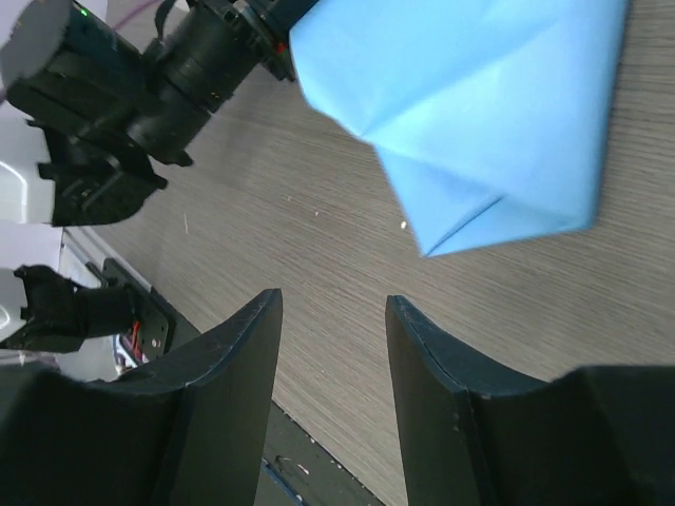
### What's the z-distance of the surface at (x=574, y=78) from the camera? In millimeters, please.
192 mm

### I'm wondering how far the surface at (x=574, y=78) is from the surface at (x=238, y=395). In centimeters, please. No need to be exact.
20 cm

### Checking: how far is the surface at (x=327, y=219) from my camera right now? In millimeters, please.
320 mm

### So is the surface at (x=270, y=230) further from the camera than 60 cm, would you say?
no

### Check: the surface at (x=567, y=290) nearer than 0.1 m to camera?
no

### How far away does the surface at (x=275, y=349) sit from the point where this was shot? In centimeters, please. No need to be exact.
14 cm

